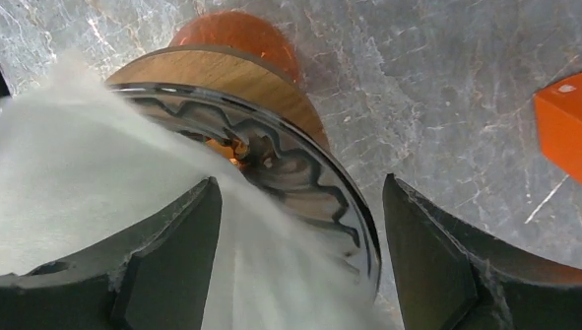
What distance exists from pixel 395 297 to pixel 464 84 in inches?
7.91

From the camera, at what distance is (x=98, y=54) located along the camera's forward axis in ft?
0.916

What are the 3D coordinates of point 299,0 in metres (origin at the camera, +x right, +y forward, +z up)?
(0.006, 0.268, 0.106)

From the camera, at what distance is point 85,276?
0.070 metres

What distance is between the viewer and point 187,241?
4.31 inches

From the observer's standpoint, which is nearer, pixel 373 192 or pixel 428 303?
pixel 428 303

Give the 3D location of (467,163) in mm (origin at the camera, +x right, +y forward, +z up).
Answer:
(138, 328, 2)

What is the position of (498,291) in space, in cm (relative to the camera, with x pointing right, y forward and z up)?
(3.0, 6.2, -1.8)

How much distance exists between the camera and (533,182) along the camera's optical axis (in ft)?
1.114

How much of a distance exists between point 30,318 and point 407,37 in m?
0.275

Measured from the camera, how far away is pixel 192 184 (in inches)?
5.65

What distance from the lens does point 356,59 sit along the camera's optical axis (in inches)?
11.32

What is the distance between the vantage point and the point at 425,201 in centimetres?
11.8

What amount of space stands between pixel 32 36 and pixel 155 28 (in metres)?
0.079

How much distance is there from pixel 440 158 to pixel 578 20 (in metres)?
0.134

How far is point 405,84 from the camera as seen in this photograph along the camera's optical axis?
297mm

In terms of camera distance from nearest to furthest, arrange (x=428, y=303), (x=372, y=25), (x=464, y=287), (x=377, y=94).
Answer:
(x=464, y=287), (x=428, y=303), (x=372, y=25), (x=377, y=94)

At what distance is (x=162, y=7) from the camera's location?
26.7 centimetres

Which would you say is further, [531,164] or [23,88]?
[531,164]

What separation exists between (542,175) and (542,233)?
60 mm

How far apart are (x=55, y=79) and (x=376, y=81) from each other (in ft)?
0.714

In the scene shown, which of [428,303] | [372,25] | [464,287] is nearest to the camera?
[464,287]
